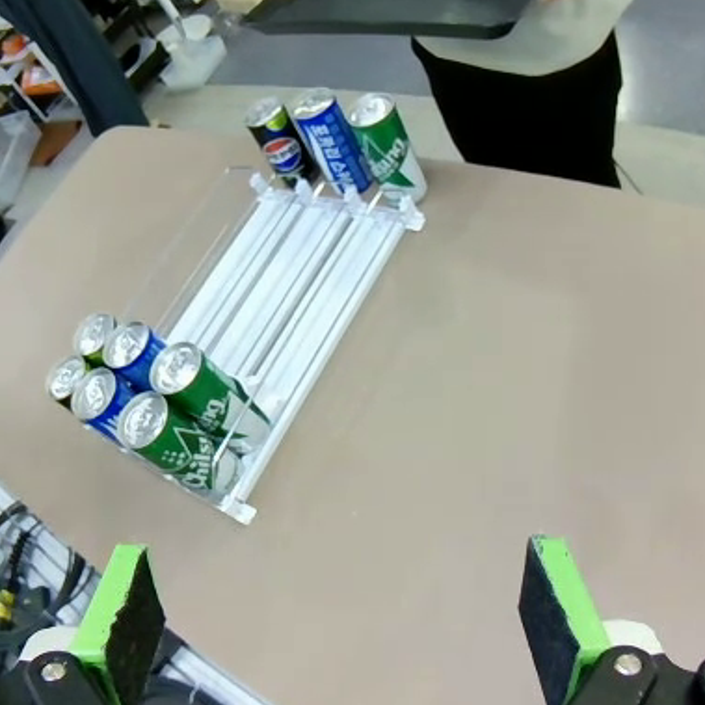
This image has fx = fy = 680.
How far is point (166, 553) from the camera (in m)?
0.64
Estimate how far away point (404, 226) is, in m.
0.74
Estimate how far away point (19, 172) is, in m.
2.97
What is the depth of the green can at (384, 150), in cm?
72.3
